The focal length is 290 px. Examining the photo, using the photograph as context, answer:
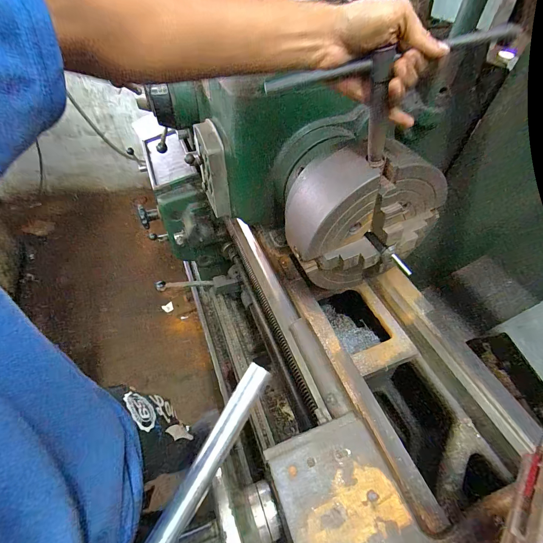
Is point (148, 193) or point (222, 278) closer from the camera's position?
point (222, 278)

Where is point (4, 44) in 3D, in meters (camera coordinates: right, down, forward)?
(-0.169, -0.144, 0.186)

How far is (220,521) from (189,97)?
2.450ft

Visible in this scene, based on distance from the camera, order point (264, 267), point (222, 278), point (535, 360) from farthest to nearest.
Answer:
point (535, 360) → point (222, 278) → point (264, 267)

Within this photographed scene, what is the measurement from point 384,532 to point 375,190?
410 millimetres

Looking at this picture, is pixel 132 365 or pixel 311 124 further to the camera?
pixel 132 365

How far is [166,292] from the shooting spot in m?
1.613

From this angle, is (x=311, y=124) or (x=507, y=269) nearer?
(x=311, y=124)

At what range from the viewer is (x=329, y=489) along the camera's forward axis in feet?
1.191

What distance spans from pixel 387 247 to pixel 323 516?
353mm

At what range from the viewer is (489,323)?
101.7cm

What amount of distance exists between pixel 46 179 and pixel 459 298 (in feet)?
7.468

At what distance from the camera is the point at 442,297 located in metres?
1.099

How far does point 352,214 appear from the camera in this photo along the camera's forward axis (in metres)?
0.408

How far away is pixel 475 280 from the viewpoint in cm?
106.4

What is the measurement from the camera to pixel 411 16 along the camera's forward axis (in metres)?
0.267

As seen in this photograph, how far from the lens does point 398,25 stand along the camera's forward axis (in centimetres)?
27.4

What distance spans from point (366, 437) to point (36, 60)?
517 mm

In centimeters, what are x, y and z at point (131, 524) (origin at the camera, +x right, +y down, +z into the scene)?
(-16.9, 30.4, 35.3)

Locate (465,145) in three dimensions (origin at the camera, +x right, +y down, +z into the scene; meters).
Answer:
(0.424, -0.276, 0.640)

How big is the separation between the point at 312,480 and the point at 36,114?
0.469 m

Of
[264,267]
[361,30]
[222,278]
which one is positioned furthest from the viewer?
[222,278]

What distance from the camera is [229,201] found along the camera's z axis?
24.85 inches
